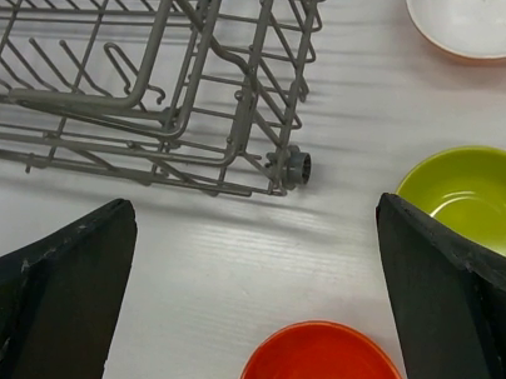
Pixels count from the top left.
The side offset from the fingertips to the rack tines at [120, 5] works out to 14 cm to the left.
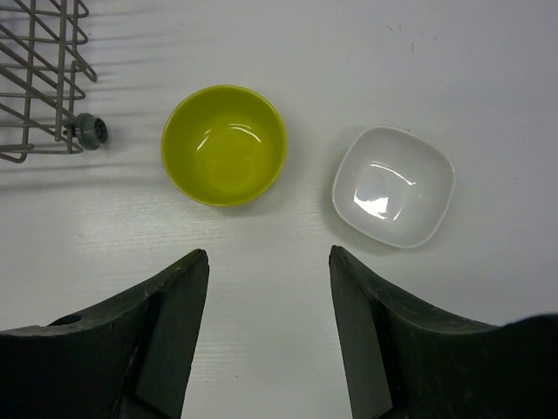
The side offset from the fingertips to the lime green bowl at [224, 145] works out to 5 cm to the left.
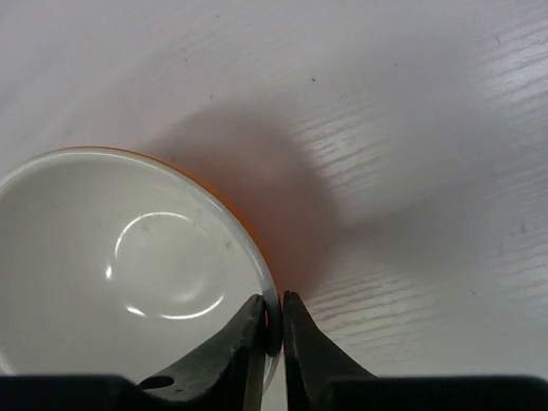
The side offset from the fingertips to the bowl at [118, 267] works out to 7 cm to the left.
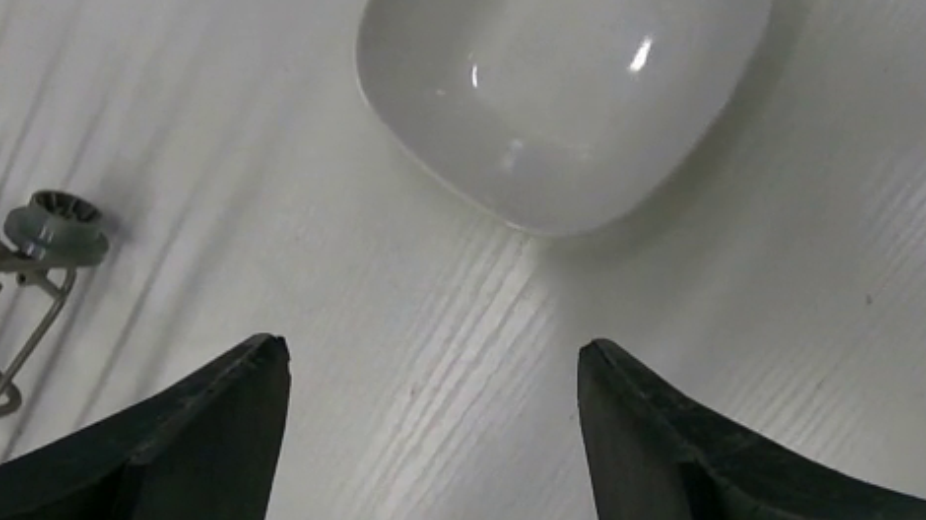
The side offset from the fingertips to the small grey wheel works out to 14 cm to the left.
